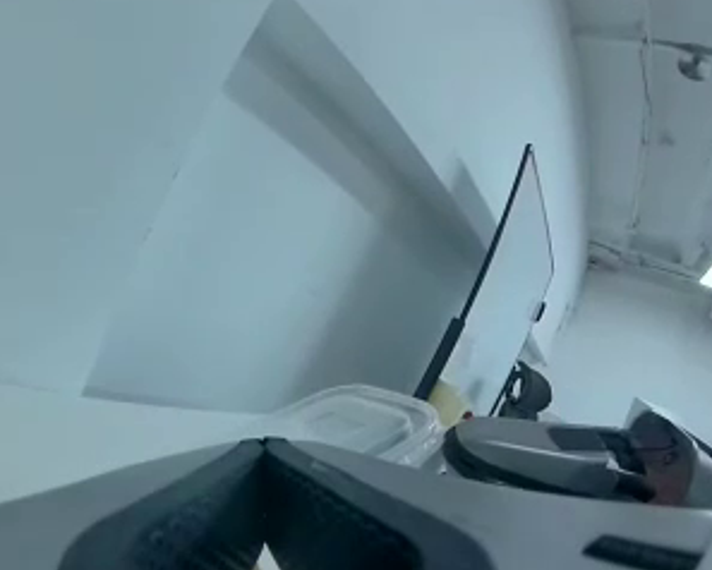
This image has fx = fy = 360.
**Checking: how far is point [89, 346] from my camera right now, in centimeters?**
I'd say 39.7 cm.

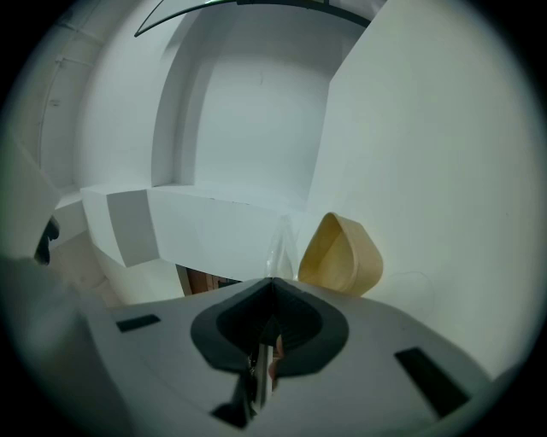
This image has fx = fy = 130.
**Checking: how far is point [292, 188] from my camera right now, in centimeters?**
I'd say 62.1 cm.

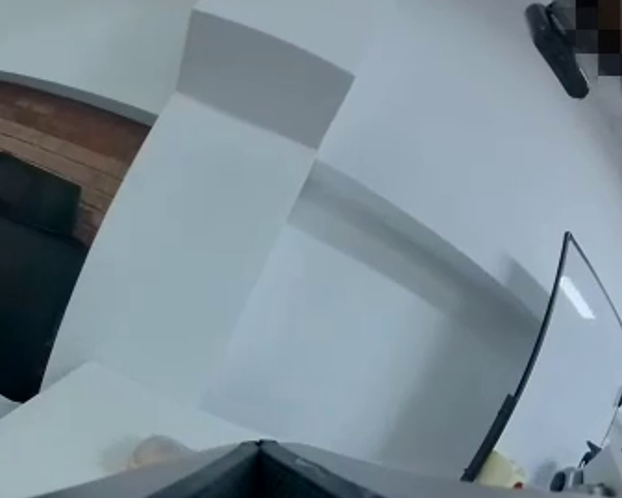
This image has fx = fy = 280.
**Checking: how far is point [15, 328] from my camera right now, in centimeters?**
I'd say 45.1 cm.

